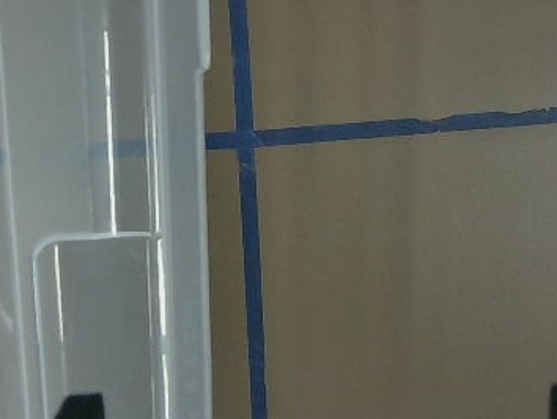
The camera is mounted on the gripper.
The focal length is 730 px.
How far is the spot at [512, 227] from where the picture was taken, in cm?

About 46.4cm.

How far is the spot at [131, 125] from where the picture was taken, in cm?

About 40.7cm.

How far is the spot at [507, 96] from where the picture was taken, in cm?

About 44.0cm.

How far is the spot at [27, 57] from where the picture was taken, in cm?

About 38.8cm.

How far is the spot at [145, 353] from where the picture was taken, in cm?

About 44.6cm.

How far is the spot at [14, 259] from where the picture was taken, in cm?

About 41.7cm.

